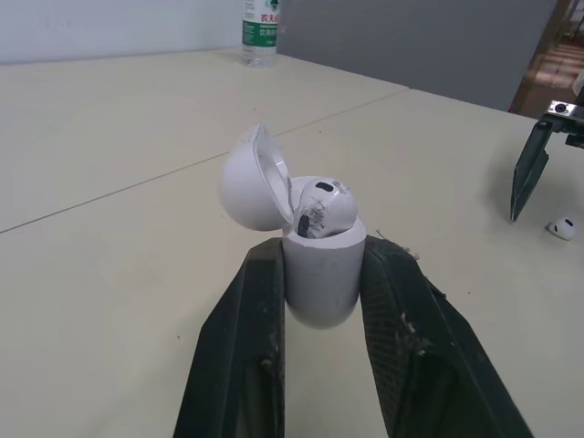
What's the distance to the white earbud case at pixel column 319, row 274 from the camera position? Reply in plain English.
The range from the camera to the white earbud case at pixel column 319, row 274 is 8.0 centimeters.
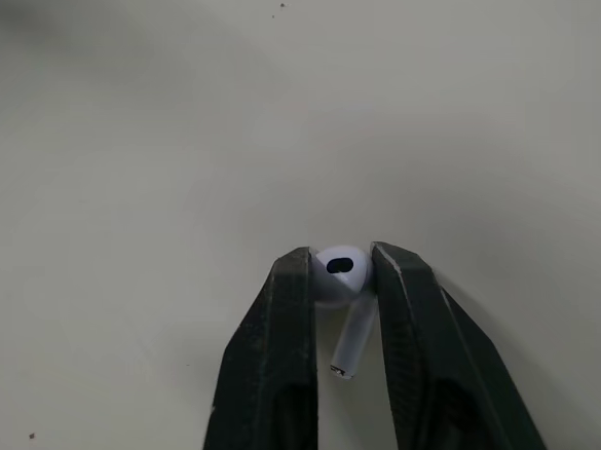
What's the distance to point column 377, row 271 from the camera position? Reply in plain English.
The range from the camera to point column 377, row 271 is 9.3 centimeters.
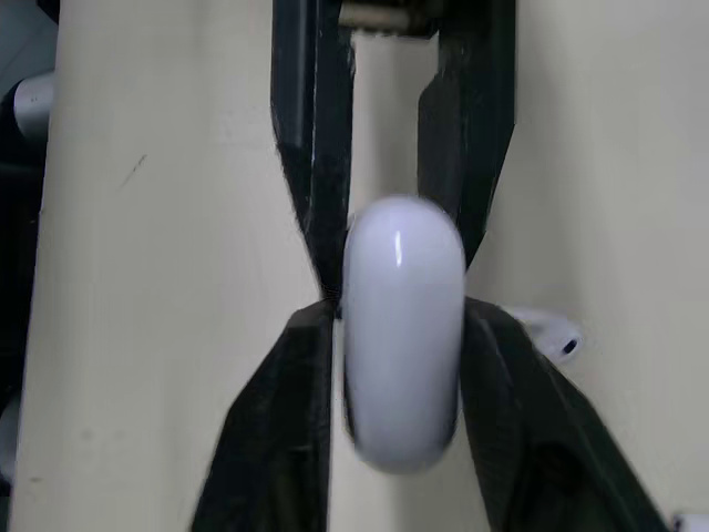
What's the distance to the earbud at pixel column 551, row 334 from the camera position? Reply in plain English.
The range from the camera to the earbud at pixel column 551, row 334 is 15.0 centimeters.
